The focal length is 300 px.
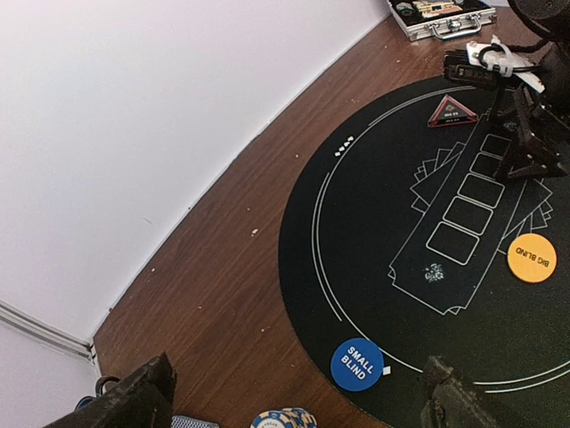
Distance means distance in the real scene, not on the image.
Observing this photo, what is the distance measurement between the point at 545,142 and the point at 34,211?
66.6 cm

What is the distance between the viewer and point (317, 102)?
0.526 meters

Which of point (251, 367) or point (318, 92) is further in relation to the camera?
point (318, 92)

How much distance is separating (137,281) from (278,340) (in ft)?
1.062

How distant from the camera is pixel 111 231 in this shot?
0.466m

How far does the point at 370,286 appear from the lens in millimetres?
281

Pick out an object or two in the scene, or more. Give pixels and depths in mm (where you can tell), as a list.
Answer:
- grey-backed card [191, 421]
- blue SMALL BLIND disc [362, 364]: 240 mm
- orange BIG BLIND disc [532, 257]: 210 mm

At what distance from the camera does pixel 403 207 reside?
12.33 inches

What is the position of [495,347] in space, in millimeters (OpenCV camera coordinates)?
(165, 101, 192)

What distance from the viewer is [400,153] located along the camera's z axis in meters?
0.358

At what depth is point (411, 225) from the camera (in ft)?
0.973

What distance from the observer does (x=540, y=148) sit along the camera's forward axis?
7.50 inches

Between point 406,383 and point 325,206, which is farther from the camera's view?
point 325,206

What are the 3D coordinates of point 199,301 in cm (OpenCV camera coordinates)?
(-12.6, 10.6, 38.1)

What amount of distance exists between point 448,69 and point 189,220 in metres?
0.447

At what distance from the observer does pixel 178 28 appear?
406 millimetres

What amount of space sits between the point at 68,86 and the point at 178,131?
0.210m

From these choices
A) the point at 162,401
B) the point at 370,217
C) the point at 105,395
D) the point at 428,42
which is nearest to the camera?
the point at 105,395
